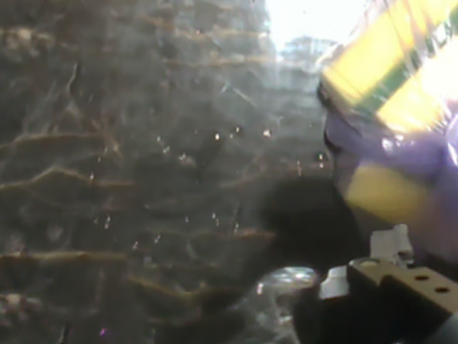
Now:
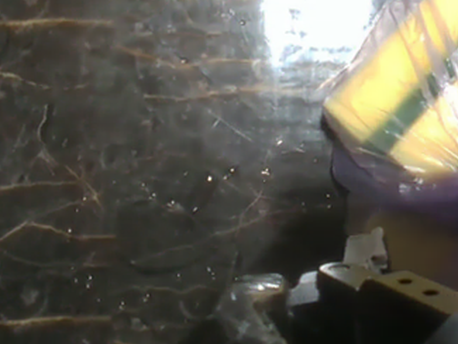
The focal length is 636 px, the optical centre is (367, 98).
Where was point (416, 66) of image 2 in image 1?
[401, 42]
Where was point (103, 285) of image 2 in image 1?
[120, 225]
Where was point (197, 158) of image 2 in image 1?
[207, 118]
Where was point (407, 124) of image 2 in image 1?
[392, 90]
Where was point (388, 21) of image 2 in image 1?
[380, 4]
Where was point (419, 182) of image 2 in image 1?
[399, 139]
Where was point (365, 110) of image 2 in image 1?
[357, 78]
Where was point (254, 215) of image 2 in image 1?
[255, 170]
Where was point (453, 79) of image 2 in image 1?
[431, 54]
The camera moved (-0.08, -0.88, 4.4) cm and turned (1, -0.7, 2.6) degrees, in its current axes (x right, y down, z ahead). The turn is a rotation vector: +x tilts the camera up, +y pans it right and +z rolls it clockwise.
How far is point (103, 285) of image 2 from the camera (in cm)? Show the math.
In image 1: (120, 225)
Lens distortion: small
Without the rotation = (120, 225) rotated by (-1, 0.7, -2.6) degrees = (134, 247)
Disparity in y = 247 - 285 = -38 px
Pixels from centre = 247 - 98 = 149 px
Depth = (focal length · move down - pixels from centre · move ahead) / disparity = (636 · (-0.88) - 149 · 4.4) / (-38) = (-559.68 - 655.6) / (-38) = -1215.28 / (-38) = 32.0 cm
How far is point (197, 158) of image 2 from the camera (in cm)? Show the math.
In image 1: (207, 118)
Lens distortion: small
Without the rotation = (207, 118) rotated by (-1, 0.7, -2.6) degrees = (216, 136)
Disparity in y = 136 - 158 = -22 px
Pixels from centre = 136 - 98 = 38 px
Depth = (focal length · move down - pixels from centre · move ahead) / disparity = (636 · (-0.88) - 38 · 4.4) / (-22) = (-559.68 - 167.2) / (-22) = -726.88 / (-22) = 33.0 cm
